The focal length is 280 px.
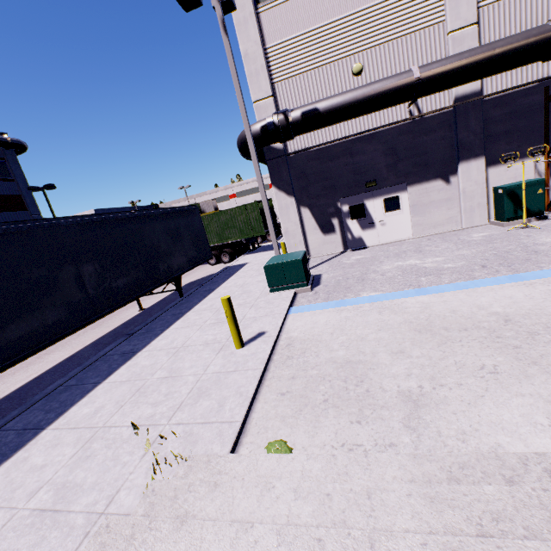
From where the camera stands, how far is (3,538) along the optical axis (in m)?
3.04

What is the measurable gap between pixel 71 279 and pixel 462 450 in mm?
8502

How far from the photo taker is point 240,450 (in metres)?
3.54

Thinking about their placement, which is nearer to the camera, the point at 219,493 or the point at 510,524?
the point at 510,524

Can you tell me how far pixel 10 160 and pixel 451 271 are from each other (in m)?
35.7

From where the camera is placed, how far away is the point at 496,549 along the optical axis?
1564 millimetres

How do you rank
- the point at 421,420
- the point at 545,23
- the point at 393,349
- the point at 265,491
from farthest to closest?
the point at 545,23, the point at 393,349, the point at 421,420, the point at 265,491

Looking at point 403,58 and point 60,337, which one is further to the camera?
point 403,58

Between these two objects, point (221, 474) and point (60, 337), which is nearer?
point (221, 474)

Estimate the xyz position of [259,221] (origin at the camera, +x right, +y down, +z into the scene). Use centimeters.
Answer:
(-103, -349, 1784)

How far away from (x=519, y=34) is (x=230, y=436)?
575 inches

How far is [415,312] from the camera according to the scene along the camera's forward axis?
592 centimetres

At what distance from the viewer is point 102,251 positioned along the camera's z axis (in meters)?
8.13

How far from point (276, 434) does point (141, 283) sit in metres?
7.60

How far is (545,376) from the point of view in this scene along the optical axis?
3.52 m

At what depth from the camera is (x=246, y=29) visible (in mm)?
11734

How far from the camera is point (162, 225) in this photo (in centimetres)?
1106

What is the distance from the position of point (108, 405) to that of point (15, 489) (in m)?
1.55

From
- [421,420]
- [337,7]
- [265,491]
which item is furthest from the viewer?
[337,7]

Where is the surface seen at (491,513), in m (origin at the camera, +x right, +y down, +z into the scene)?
(1.51, 1.66, 1.92)

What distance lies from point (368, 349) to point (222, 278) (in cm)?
982

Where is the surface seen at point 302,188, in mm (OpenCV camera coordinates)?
(1310, -4181, 13312)

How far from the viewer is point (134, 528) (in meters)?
2.17
